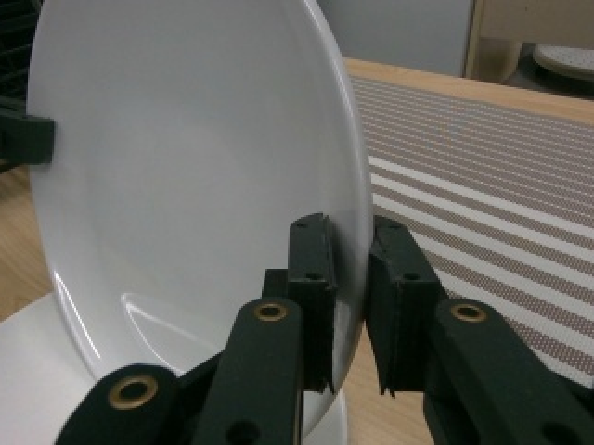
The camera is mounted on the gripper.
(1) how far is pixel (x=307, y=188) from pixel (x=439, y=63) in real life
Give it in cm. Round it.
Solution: ~162 cm
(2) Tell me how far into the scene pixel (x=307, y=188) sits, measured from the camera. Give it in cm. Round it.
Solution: ~12 cm
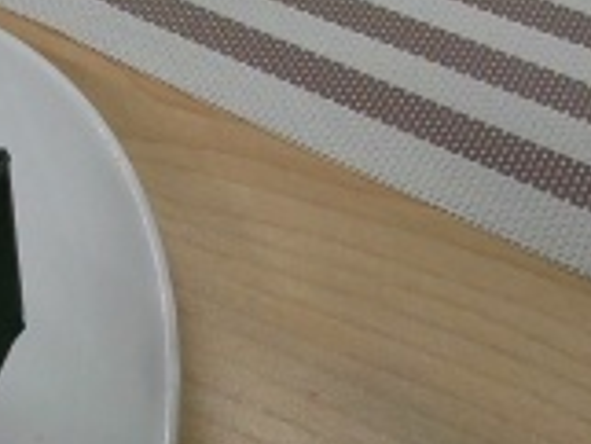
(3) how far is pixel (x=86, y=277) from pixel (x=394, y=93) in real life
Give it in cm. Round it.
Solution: ~8 cm
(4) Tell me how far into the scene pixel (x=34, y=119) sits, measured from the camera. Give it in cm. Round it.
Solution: ~15 cm
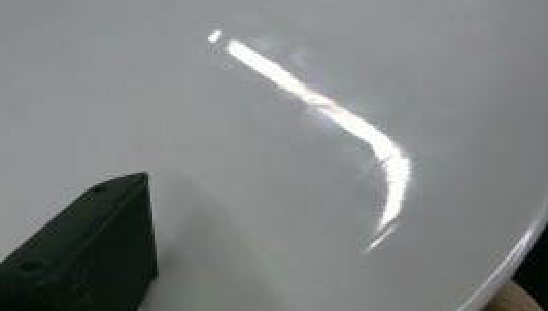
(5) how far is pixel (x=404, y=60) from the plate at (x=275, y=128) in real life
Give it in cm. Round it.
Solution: ~4 cm
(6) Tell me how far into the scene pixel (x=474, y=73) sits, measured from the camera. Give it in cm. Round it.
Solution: ~9 cm
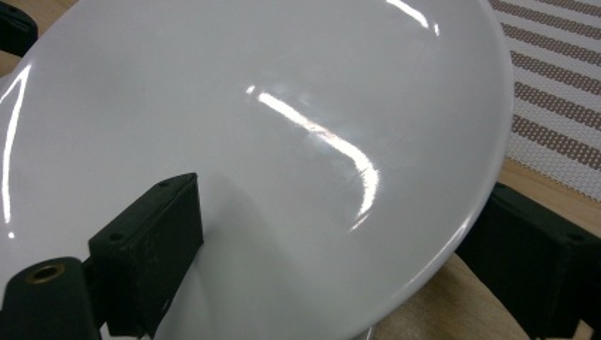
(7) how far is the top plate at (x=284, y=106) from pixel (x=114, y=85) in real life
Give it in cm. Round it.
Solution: ~8 cm
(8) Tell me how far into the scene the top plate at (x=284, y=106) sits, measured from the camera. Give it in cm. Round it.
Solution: ~12 cm
